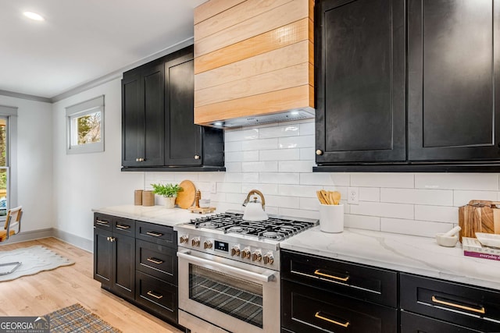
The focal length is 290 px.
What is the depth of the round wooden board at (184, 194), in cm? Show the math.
Edges: (190, 180), (183, 209)
Physical size ≈ 32.8 cm
Size in pixels = √((190 - 183)² + (209 - 180)²) = 30 px
Depth = focal length · physical size / size in pixels = 290 · 32.8 / 30 = 317.1 cm
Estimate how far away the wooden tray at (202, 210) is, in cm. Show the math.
Edges: (188, 209), (215, 209)
Physical size ≈ 26.6 cm
Size in pixels = 215 - 188 = 27 px
Depth = focal length · physical size / size in pixels = 290 · 26.6 / 27 = 285.7 cm
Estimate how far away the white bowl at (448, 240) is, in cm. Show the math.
Edges: (436, 239), (458, 241)
Physical size ≈ 12.3 cm
Size in pixels = √((458 - 436)² + (241 - 239)²) = 22 px
Depth = focal length · physical size / size in pixels = 290 · 12.3 / 22 = 162.1 cm
